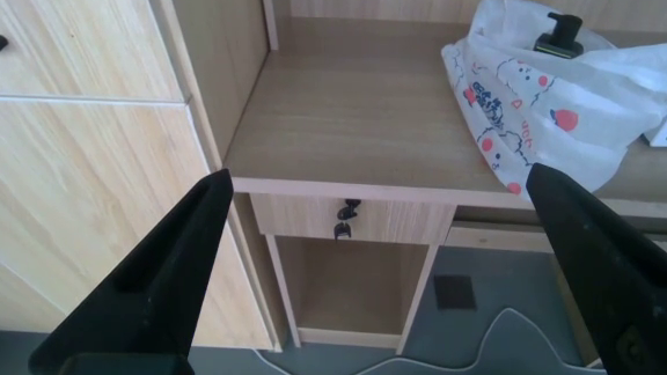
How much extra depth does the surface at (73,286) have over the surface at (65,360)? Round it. Roughly 67 centimeters.
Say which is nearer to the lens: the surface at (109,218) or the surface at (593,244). Closer: the surface at (593,244)
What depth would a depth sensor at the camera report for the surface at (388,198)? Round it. Maybe 48 centimeters.
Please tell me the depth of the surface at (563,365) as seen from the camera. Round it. Maybe 95 centimeters.
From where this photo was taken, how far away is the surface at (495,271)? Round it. The surface at (495,271) sits about 111 centimeters away.
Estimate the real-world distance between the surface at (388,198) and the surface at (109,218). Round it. About 40 centimeters, straight-line.
